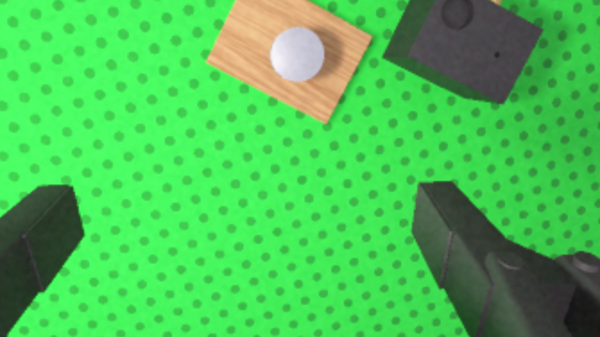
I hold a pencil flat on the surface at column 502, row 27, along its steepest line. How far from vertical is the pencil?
90 deg
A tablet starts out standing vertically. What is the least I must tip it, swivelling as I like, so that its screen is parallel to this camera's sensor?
73 deg
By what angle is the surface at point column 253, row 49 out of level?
0 deg
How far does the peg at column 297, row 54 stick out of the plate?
2.5 cm
